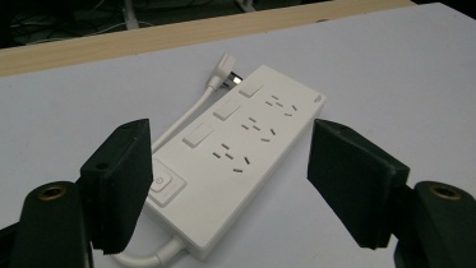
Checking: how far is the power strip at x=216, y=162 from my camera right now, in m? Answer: It's roughly 0.236 m from the lens.
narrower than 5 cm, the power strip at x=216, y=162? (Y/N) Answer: N
